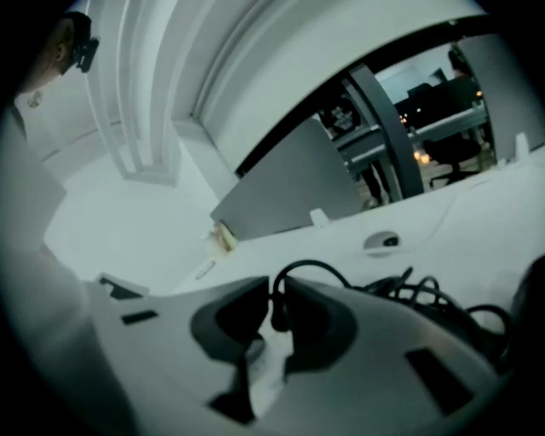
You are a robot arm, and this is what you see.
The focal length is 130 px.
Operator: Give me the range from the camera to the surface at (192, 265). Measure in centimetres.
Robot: 118.1 cm.
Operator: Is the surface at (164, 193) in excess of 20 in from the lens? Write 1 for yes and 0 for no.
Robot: 1
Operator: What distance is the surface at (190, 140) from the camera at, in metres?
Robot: 0.740 m.
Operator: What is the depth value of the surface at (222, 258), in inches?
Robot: 25.9 in.
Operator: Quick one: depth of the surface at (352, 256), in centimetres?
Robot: 19.4 cm.
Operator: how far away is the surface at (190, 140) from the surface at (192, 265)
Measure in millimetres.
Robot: 1189 mm.
